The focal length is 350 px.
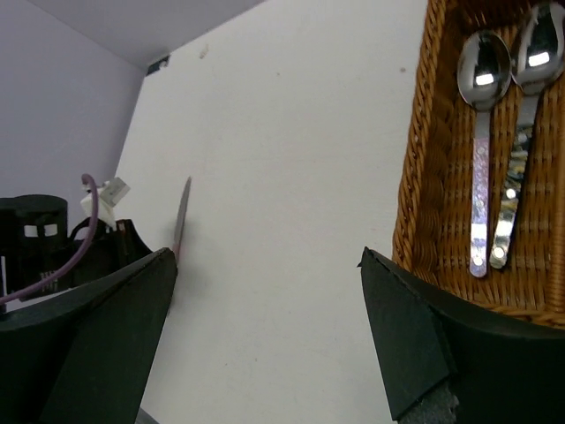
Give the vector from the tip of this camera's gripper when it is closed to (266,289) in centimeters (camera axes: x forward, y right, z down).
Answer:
(27.1, -1.4, 7.1)

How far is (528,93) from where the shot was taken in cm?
27.8

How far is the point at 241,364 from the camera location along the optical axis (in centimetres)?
41.3

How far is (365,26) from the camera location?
0.43 meters

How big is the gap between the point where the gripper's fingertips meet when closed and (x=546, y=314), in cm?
17.0

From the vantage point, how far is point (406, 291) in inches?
3.82

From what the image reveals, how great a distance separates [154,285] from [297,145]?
1.173 ft

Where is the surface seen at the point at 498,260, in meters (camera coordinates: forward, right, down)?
(0.257, 0.162, 0.032)

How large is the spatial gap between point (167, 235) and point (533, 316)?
53.2 centimetres

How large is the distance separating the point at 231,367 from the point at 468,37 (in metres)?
0.44

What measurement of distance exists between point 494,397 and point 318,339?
310 mm

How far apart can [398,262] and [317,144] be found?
21.7 centimetres

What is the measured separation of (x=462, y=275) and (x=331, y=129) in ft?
0.75

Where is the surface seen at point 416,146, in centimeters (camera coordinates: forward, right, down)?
(27.9, 10.8, -5.8)

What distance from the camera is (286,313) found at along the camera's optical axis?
391mm

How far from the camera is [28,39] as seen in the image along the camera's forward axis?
739 mm

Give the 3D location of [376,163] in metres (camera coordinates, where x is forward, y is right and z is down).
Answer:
(0.369, 0.100, -0.057)

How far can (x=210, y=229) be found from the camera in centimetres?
52.5

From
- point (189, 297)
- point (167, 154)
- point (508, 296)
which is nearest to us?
point (508, 296)

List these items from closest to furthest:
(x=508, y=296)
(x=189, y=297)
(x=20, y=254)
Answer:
(x=508, y=296) < (x=20, y=254) < (x=189, y=297)

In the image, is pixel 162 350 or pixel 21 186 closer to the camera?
pixel 162 350

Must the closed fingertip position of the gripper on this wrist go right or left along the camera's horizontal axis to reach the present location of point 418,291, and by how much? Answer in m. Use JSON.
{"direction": "right", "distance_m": 0.044}

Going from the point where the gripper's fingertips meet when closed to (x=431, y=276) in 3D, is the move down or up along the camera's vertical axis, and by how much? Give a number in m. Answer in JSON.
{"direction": "down", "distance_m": 0.032}

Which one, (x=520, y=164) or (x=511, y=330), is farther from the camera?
(x=520, y=164)

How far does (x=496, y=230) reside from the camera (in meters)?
0.26

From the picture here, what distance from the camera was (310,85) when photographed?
0.47 metres

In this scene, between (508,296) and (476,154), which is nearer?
(508,296)
